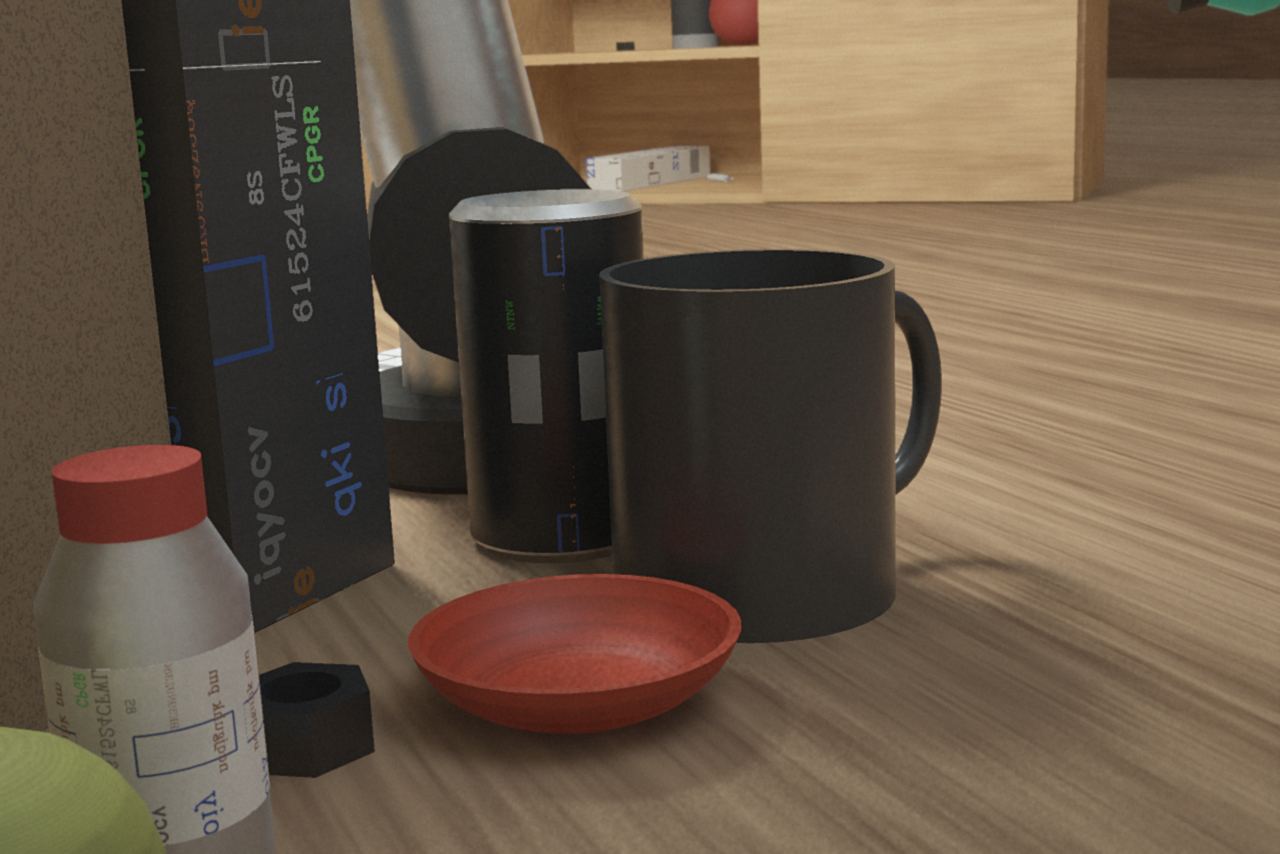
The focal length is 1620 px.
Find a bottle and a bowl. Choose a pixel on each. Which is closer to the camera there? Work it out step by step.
Bottle: at (156, 647), depth ≈ 32.6 cm
Bowl: at (575, 650), depth ≈ 46.1 cm
Compare the depths: 32.6 < 46.1
Answer: bottle
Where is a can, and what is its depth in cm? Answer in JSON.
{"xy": [537, 366], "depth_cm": 53.4}
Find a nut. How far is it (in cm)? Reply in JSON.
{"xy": [317, 723], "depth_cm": 39.6}
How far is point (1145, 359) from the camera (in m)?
0.84
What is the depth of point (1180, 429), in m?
0.70
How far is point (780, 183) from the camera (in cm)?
168.1
